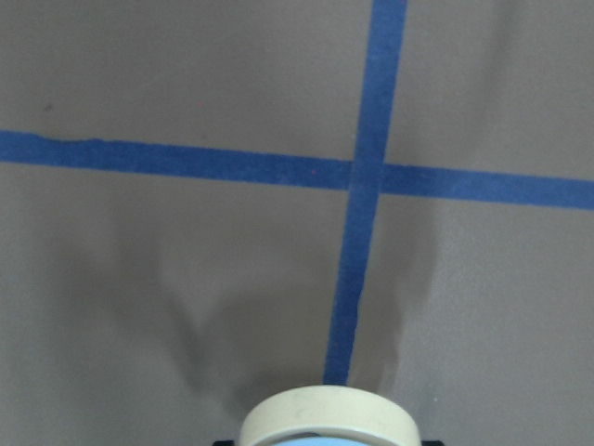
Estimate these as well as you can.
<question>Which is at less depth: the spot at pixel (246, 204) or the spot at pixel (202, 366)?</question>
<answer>spot at pixel (246, 204)</answer>
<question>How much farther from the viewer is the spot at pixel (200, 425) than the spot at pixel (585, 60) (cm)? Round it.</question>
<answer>5</answer>
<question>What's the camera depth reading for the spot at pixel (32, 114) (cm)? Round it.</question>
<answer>13</answer>
